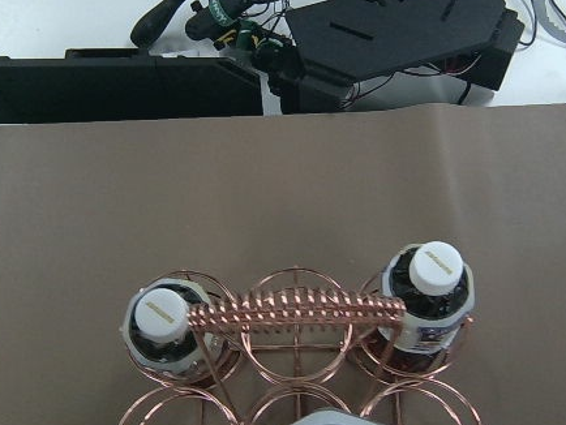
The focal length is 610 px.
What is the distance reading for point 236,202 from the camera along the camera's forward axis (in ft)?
2.039

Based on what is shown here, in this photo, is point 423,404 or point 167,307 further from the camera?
point 423,404

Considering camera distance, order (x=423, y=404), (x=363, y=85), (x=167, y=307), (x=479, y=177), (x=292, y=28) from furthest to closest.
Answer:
1. (x=363, y=85)
2. (x=292, y=28)
3. (x=479, y=177)
4. (x=423, y=404)
5. (x=167, y=307)

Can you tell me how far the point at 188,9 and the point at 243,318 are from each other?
653mm

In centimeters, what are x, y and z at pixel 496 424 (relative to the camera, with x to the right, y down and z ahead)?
(18.8, 18.6, 53.5)

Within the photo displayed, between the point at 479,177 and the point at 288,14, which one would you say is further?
the point at 288,14

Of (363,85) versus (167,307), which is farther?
(363,85)

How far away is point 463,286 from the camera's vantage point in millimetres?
393

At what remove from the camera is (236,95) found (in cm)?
68.1

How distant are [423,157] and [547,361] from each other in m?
0.231

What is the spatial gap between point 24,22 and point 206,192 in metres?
0.427

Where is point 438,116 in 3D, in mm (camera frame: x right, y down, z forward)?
(169, -104, 652)

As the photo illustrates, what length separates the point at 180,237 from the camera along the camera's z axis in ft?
1.998

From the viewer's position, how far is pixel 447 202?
615 mm

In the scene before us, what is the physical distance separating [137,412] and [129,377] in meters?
0.032

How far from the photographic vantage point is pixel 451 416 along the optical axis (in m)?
0.538

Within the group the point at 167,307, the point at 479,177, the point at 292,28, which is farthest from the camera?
the point at 292,28

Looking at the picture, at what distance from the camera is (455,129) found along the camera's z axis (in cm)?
64.7

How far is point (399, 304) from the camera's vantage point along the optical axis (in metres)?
0.261

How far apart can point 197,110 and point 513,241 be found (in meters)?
0.373

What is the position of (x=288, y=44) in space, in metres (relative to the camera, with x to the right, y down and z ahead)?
(0.007, -0.202, 0.724)

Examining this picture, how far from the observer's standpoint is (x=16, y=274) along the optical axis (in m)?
0.598

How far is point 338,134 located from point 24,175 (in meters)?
0.333
